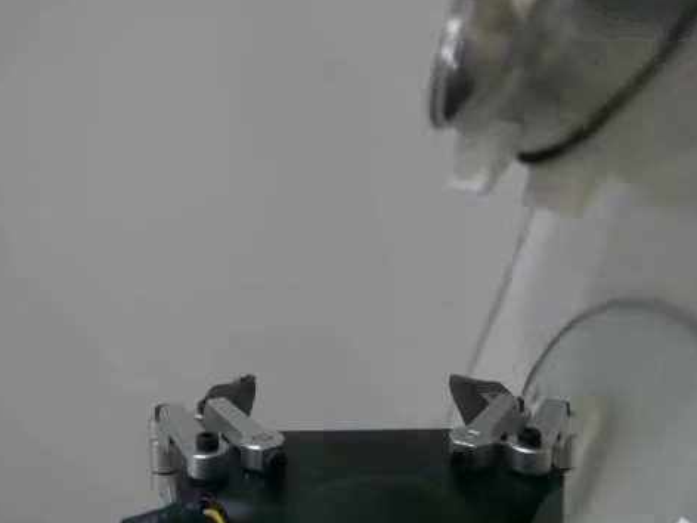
Question: Calculate the distance from point x=660, y=104 to the round shiny steel steamer at x=560, y=84.
Answer: Around 5.1 centimetres

Question: Identify whichever of point x=158, y=36 and point x=617, y=58 lies farther from the camera.
Answer: Point x=158, y=36

Question: Where along the depth axis is the round shiny steel steamer at x=560, y=84, counting from the camera?
Answer: Around 26.5 centimetres

Question: How far off is point x=617, y=58 from point x=93, y=302?
Answer: Around 66.5 centimetres

Question: the depth at point x=423, y=144?
Answer: Around 65.4 centimetres

Question: So which is further, point x=93, y=302 or point x=660, y=104?
Answer: Point x=93, y=302

